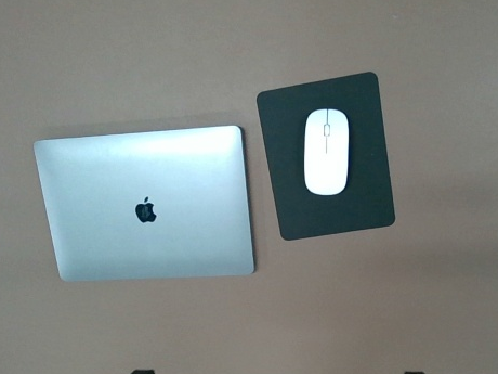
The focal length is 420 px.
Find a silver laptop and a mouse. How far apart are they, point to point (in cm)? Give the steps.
Silver laptop: at (144, 205), depth ≈ 60.1 cm
Mouse: at (327, 134), depth ≈ 55.3 cm
Gap in the image plane ≈ 27.5 cm
Depth gap = 60.1 − 55.3 = 4.8 cm
Distance = √(gap in the image plane² + depth gap²) = √(27.5² + 4.8²) = 27.9 cm
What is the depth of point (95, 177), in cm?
59.7
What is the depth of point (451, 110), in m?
0.552
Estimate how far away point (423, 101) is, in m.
0.552
